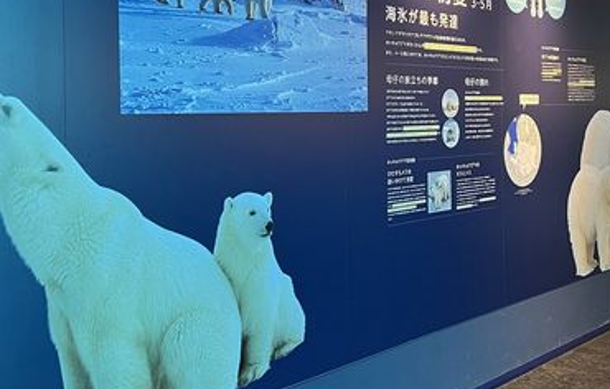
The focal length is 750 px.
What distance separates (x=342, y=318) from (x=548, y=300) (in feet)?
6.18

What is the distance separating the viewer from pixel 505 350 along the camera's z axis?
4.30 meters

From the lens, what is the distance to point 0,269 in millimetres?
2261

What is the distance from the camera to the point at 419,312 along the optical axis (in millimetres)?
3723

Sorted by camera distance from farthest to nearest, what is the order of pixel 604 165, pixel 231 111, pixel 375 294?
pixel 604 165 → pixel 375 294 → pixel 231 111

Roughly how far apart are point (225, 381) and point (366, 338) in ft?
2.70

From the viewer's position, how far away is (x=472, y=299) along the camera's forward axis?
4.05 metres

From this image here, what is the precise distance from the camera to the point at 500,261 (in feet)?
13.9

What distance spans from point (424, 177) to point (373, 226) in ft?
1.45

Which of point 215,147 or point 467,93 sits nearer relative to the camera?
point 215,147

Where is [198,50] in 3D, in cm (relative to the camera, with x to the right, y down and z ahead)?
(-39, -52, 272)

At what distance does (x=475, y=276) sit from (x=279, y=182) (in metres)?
1.55

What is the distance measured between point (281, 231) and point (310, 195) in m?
0.22

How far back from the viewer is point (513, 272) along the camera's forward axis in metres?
4.33

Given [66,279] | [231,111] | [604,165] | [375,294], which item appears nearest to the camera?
[66,279]

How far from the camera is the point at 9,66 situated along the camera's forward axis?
2.25m

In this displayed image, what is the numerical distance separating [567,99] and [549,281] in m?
1.16

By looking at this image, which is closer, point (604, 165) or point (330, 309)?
point (330, 309)

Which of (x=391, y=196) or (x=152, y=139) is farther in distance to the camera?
(x=391, y=196)

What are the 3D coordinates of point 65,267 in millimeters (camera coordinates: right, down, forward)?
(-754, 229, 2406)

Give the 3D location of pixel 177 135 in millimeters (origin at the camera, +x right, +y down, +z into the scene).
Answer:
(-453, -209, 2681)

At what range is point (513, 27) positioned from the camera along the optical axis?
168 inches

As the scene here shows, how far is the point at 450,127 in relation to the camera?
12.5ft
